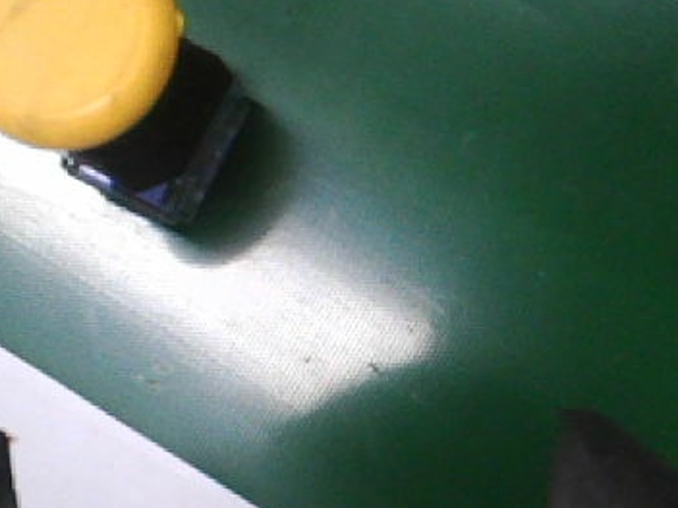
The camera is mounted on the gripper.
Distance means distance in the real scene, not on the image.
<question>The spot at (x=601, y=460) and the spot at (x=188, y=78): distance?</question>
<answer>It comes to 5 inches.</answer>
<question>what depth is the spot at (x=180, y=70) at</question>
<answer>About 7 inches from the camera.</answer>
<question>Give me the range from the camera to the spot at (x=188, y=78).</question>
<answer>7 inches from the camera.</answer>
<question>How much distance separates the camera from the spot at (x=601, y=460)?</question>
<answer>The spot at (x=601, y=460) sits about 4 inches away.</answer>
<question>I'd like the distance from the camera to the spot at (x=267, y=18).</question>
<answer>9 inches from the camera.</answer>
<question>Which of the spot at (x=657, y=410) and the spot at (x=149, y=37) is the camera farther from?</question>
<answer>The spot at (x=657, y=410) is further away.</answer>
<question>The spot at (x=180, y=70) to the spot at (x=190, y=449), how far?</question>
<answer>Approximately 3 inches.</answer>
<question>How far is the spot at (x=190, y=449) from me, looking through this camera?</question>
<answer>8 inches, roughly.</answer>
